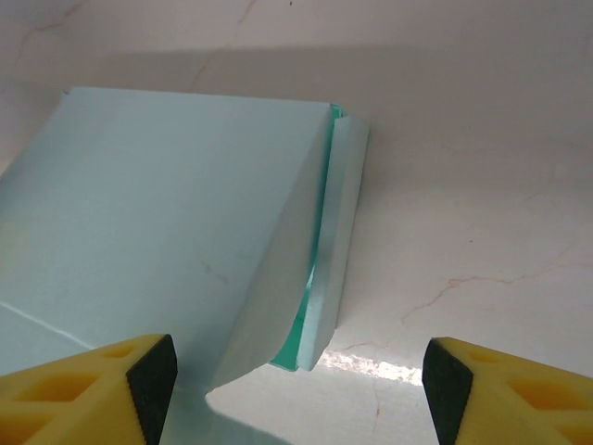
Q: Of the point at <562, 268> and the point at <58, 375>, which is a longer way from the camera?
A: The point at <562, 268>
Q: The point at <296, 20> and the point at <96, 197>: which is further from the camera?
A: The point at <296, 20>
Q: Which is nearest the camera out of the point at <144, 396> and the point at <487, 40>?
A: The point at <144, 396>
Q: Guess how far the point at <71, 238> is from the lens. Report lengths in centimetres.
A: About 13.6 centimetres
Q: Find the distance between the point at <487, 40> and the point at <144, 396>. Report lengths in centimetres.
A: About 16.6 centimetres
